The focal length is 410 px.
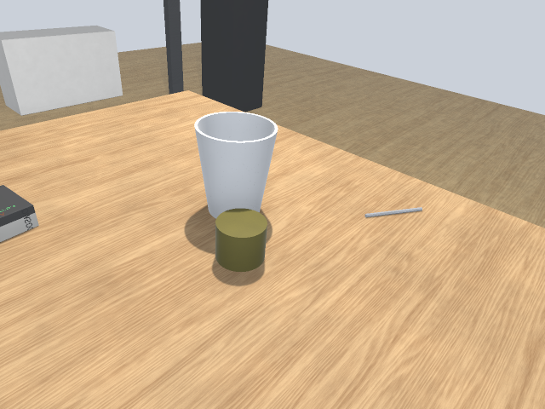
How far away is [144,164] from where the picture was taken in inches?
20.67

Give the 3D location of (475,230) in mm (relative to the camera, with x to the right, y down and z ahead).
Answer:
(226, 29, 451)

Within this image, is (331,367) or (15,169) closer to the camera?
(331,367)

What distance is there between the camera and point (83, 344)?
0.288 m

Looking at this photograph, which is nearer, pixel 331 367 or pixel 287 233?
pixel 331 367

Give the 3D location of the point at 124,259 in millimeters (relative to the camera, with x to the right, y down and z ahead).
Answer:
(-134, 50, 368)

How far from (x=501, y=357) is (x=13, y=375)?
345mm

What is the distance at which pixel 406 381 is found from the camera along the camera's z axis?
282mm

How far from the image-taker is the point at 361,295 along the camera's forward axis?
351mm

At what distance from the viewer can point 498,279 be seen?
0.382 meters

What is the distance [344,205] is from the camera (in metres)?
0.475

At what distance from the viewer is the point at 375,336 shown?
12.37 inches

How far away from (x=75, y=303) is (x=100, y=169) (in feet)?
0.752

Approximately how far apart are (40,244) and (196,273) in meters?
0.151

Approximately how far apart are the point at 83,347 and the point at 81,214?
176mm

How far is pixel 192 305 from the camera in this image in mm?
327

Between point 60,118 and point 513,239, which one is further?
point 60,118

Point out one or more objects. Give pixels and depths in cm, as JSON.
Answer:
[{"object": "cup", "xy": [235, 161], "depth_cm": 38.0}, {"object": "cylinder", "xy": [240, 239], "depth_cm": 34.6}]
